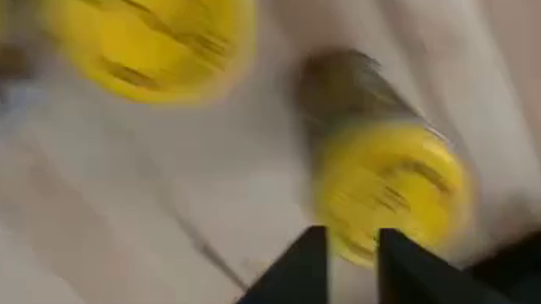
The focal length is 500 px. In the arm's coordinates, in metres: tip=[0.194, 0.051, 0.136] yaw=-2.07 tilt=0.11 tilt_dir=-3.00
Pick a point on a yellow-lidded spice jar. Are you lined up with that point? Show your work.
Yellow-lidded spice jar: at (389, 176)
Where the gripper would land: (332, 156)
Gap right in the image ≈ 0.017 m
Gap up in the image ≈ -0.004 m
Image right, in the arm's axes = (cos(yaw), sin(yaw)) = (cos(-2.07), sin(-2.07)) = (-0.479, -0.878)
Image up, in the arm's axes = (-sin(yaw), cos(yaw)) = (0.878, -0.479)
Move = gap right × image right + gap up × image up = 0.017 × (-0.479, -0.878) + (-0.004) × (0.878, -0.479) = (-0.012, -0.013) m
Goal = tip + move = (0.194, 0.051) + (-0.012, -0.013) = (0.182, 0.038) m
Distance to move = √((-0.012)² + (-0.013)²) = 0.018 m
Lined up (within 0.02 m)? 0.018 < 0.02, so yes
